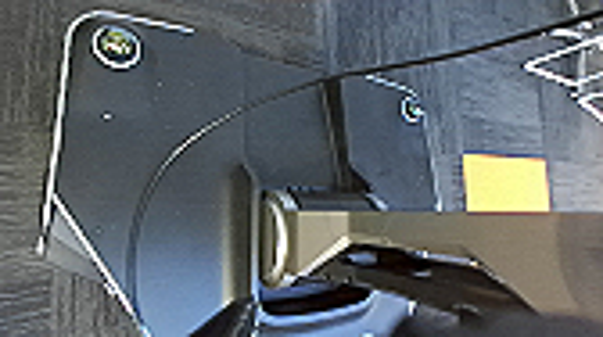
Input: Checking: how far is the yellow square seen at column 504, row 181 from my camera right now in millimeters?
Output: 1336 mm
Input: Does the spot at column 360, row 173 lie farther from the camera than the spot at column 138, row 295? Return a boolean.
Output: True
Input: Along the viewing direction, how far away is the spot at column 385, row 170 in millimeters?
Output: 605 mm
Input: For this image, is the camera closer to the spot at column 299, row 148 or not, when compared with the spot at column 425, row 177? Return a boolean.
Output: True
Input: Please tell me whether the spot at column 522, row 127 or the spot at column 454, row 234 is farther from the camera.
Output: The spot at column 522, row 127
